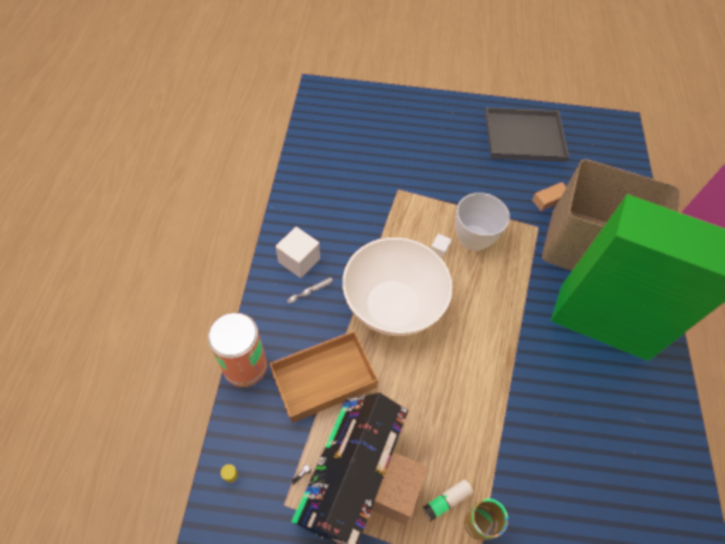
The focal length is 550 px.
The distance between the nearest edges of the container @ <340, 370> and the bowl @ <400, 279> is 18 mm.
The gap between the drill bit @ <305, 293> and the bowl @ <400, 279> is 48 mm.
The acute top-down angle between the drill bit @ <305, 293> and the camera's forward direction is 55°.
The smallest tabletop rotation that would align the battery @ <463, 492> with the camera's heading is 56°.
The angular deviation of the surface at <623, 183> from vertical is 0°.
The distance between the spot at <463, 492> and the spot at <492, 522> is 54 mm.
